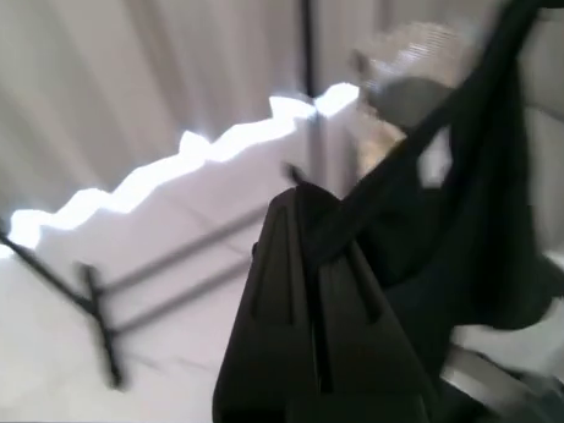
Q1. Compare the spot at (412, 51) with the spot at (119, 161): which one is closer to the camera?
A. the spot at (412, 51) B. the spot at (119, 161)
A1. A.

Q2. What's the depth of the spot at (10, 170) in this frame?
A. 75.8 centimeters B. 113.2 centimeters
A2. B.

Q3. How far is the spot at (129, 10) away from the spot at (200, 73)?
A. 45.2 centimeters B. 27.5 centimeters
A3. B.

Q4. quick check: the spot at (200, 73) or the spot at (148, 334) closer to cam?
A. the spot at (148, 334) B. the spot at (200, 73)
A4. A.

